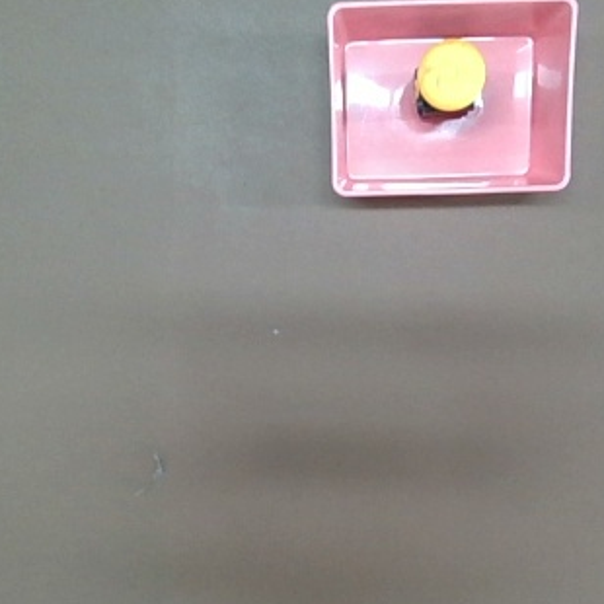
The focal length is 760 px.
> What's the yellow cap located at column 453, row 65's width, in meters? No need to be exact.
The yellow cap located at column 453, row 65: about 0.04 meters.
